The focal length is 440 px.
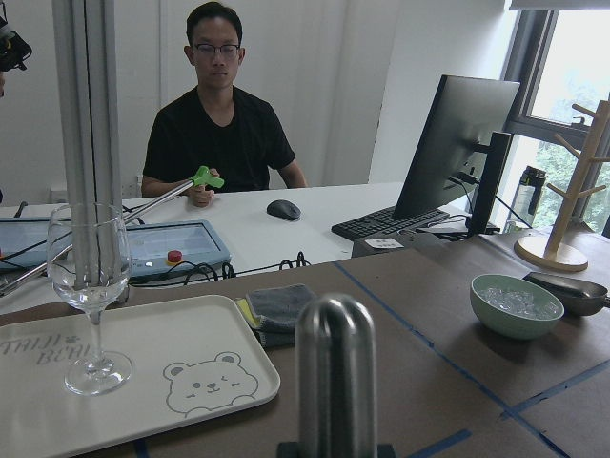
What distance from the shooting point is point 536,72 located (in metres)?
2.765

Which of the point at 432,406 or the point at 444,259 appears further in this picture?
the point at 444,259

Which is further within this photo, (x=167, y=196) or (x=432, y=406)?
(x=167, y=196)

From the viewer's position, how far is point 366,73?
2.377 m

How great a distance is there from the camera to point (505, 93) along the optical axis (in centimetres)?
117.8

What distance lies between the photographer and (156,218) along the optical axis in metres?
1.182

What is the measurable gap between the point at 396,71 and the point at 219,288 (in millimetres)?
1937

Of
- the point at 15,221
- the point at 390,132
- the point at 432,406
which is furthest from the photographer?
the point at 390,132

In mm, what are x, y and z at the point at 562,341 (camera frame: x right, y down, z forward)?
(396, 168, 680)

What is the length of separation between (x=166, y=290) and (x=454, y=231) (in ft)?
2.915

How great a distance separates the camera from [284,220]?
1288 mm

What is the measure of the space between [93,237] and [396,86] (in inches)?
85.82

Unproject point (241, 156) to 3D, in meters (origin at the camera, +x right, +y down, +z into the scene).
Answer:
(-0.233, -0.276, 1.618)

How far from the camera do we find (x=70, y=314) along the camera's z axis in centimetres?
59.3

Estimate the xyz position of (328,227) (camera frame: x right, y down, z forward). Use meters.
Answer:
(0.066, -0.012, 1.281)

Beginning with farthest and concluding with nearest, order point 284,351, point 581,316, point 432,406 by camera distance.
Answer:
point 581,316 > point 284,351 > point 432,406

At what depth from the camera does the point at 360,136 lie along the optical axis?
2.471 metres

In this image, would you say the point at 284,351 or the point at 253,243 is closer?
the point at 284,351

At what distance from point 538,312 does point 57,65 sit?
2.401 ft

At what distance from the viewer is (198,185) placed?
126.8cm

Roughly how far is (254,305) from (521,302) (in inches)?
16.14

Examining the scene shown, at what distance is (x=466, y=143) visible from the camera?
1.081 meters

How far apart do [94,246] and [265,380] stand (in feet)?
0.801
